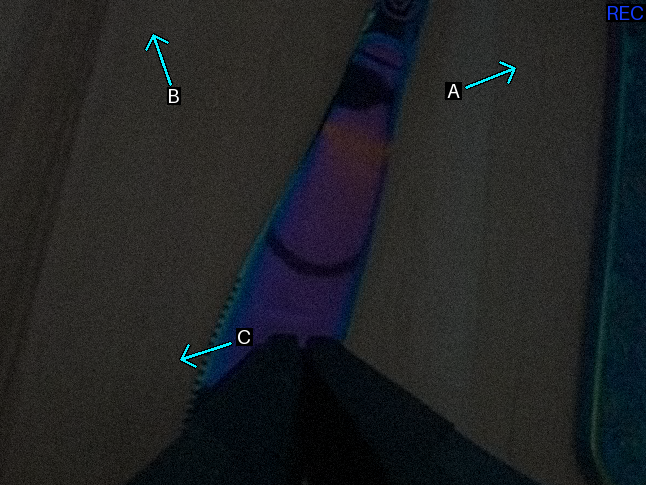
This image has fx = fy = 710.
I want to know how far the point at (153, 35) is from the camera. 12.1 centimetres from the camera.
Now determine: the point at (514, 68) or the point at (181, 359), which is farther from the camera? That's the point at (514, 68).
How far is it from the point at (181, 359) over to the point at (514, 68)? I'd say 8.4 centimetres.
